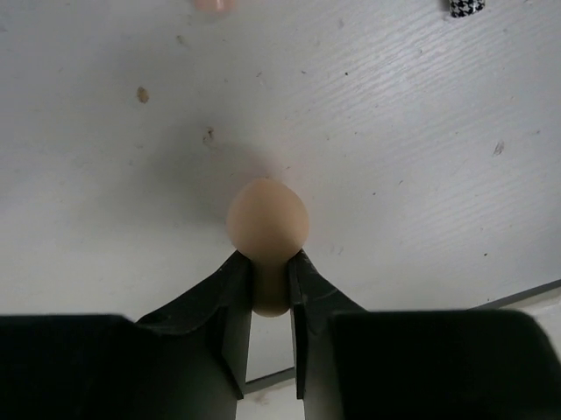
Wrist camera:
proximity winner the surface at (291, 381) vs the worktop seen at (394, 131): worktop seen at (394, 131)
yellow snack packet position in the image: Not in the image.
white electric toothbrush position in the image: Not found.
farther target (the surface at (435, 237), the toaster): No toaster in view.
